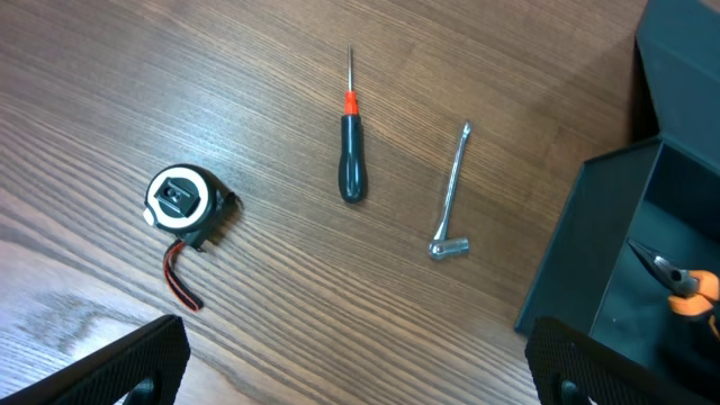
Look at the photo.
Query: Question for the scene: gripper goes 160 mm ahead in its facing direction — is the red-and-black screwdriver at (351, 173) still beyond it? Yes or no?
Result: Yes
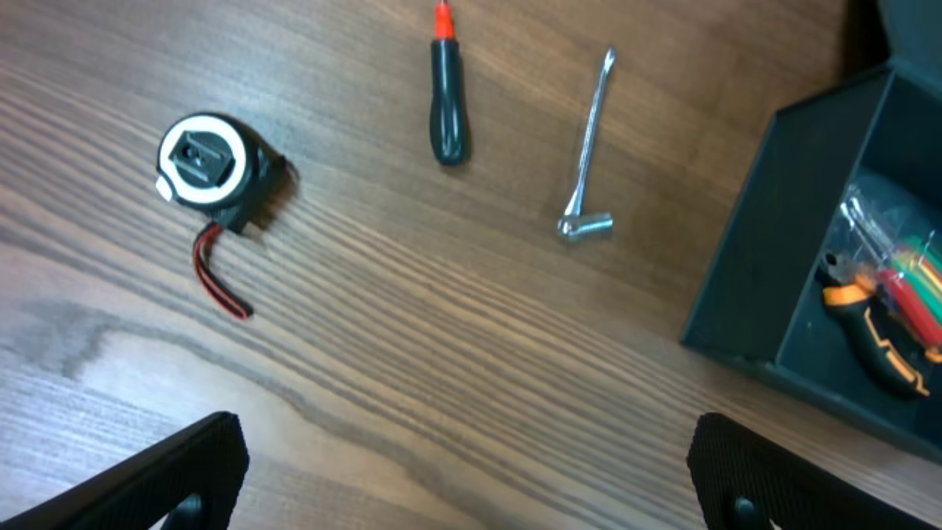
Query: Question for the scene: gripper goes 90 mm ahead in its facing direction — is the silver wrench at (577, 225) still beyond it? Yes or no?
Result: Yes
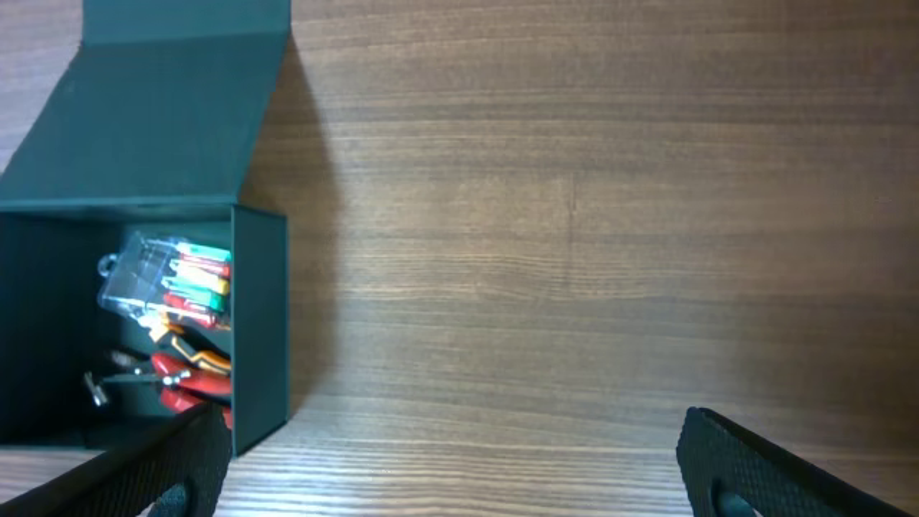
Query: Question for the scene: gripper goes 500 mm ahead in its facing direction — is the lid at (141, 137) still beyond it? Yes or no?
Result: No
